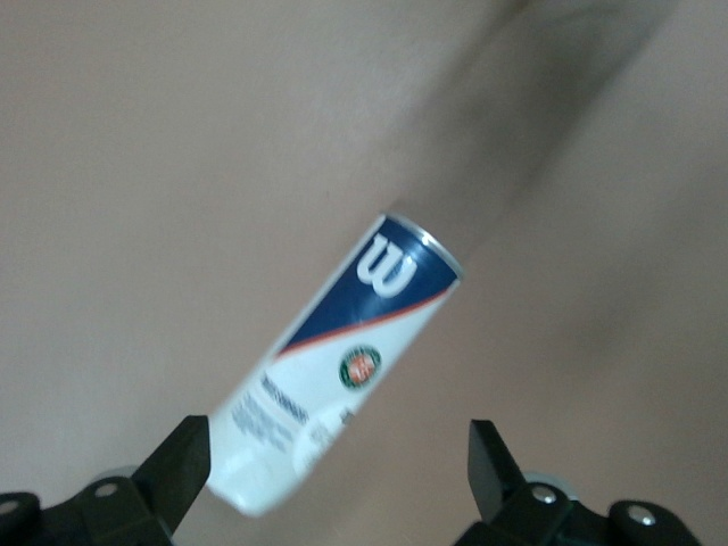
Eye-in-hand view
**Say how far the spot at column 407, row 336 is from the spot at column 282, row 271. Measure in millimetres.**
113

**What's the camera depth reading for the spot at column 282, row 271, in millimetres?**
340

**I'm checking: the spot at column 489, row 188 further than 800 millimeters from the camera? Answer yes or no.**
No

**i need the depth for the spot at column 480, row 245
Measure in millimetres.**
364

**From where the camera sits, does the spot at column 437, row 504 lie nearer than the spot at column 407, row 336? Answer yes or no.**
No

